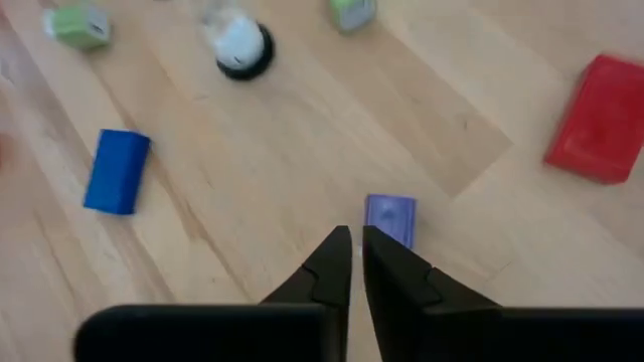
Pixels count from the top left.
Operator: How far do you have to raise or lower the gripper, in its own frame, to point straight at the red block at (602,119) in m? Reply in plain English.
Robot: 0.028 m up in the wrist view.
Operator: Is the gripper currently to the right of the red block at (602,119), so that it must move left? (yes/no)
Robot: no
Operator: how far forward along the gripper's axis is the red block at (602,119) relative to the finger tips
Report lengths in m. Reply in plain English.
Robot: Close to 0.071 m.
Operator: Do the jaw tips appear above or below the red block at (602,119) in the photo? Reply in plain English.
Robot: The jaw tips appear below the red block at (602,119) in the photo.
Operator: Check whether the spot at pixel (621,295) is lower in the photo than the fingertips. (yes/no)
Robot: Yes.
